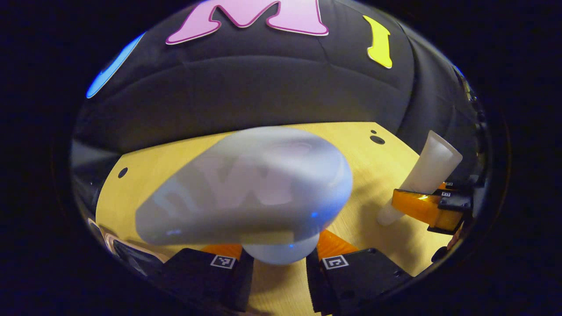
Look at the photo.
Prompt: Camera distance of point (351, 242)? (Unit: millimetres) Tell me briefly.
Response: Looks like 152 mm.

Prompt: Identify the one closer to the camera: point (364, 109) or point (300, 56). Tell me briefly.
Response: Point (300, 56) is nearer.

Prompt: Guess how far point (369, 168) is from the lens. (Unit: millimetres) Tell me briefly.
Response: It's 276 mm away.

